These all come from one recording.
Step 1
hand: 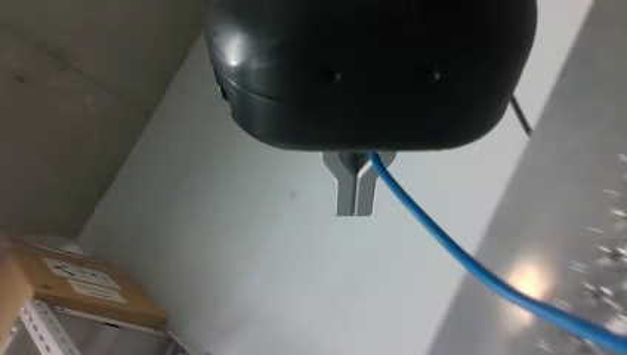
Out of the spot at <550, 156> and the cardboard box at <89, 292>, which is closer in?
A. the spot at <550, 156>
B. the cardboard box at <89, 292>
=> A. the spot at <550, 156>
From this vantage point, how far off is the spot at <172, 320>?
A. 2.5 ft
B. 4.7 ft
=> B. 4.7 ft
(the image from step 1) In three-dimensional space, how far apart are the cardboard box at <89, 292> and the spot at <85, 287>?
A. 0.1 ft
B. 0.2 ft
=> A. 0.1 ft
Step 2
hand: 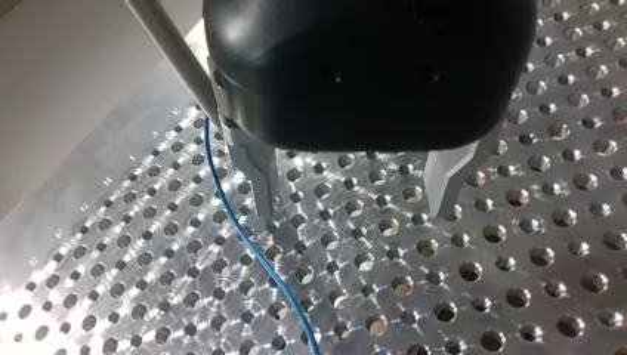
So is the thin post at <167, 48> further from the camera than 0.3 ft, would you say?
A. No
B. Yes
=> B. Yes
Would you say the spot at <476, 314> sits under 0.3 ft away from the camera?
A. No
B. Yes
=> A. No
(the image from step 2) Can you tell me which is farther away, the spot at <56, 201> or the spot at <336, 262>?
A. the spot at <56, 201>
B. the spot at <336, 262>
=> A. the spot at <56, 201>
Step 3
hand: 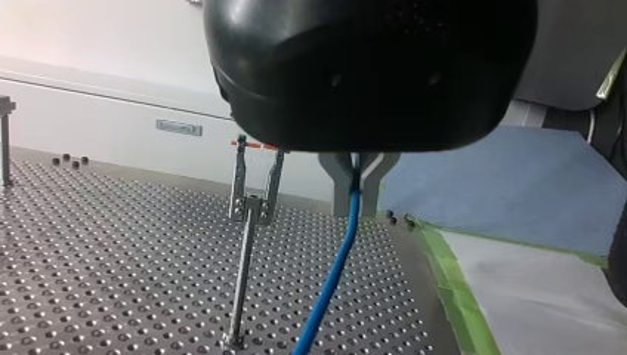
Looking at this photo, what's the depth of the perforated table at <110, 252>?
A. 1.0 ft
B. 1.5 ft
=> B. 1.5 ft
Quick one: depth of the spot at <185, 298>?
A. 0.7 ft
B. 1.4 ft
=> B. 1.4 ft
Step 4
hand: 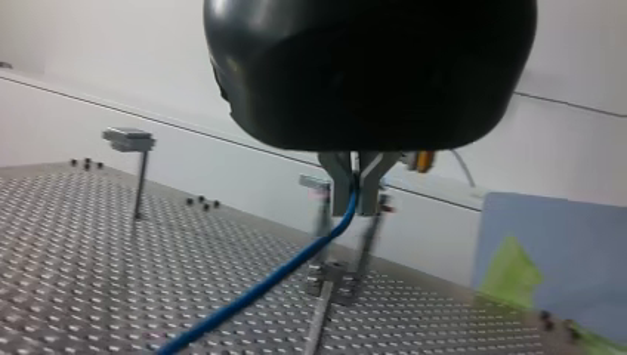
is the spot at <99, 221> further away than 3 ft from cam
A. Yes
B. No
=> B. No
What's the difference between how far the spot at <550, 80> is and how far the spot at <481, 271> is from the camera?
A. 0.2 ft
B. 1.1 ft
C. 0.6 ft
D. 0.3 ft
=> B. 1.1 ft
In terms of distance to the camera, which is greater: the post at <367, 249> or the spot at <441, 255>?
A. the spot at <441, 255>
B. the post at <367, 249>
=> A. the spot at <441, 255>
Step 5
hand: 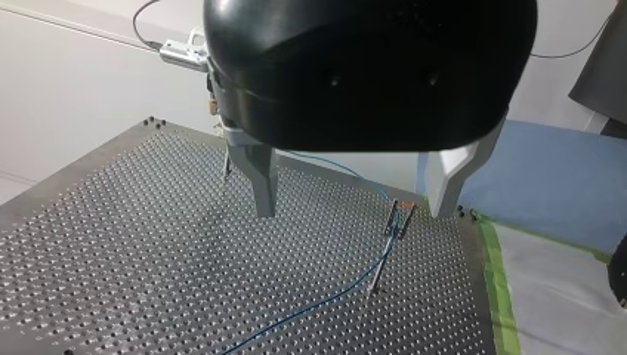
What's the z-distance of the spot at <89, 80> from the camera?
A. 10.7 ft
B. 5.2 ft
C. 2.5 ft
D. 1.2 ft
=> B. 5.2 ft
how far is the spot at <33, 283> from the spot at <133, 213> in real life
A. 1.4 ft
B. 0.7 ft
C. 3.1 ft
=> B. 0.7 ft
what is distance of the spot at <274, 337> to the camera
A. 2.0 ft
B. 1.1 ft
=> A. 2.0 ft
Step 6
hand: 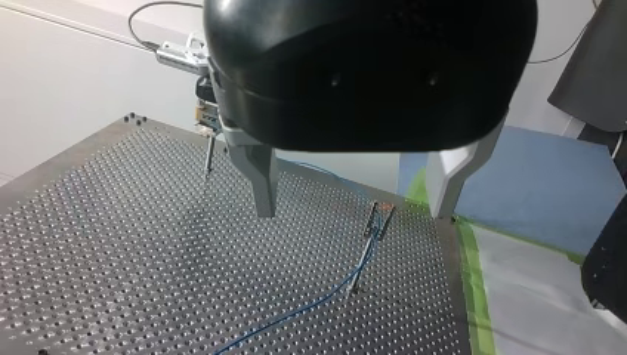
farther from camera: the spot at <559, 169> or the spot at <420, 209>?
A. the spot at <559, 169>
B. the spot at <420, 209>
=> A. the spot at <559, 169>
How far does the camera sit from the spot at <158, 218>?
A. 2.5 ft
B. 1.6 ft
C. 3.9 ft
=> A. 2.5 ft
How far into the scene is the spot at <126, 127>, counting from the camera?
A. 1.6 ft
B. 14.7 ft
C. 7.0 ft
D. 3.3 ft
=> D. 3.3 ft
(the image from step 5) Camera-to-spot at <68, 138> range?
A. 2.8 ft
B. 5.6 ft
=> B. 5.6 ft
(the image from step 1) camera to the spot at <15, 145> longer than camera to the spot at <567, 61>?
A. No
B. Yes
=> B. Yes
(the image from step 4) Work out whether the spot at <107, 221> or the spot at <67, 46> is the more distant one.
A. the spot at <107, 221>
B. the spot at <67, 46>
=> B. the spot at <67, 46>
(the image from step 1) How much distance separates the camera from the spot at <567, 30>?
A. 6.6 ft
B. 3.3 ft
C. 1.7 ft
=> B. 3.3 ft
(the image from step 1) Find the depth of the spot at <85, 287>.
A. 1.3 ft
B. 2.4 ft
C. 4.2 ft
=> C. 4.2 ft
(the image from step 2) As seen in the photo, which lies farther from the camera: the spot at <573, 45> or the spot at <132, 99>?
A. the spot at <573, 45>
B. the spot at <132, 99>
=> B. the spot at <132, 99>
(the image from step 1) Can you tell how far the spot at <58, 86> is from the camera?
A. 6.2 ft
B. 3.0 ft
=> A. 6.2 ft
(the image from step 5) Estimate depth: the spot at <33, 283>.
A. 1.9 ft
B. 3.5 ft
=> A. 1.9 ft
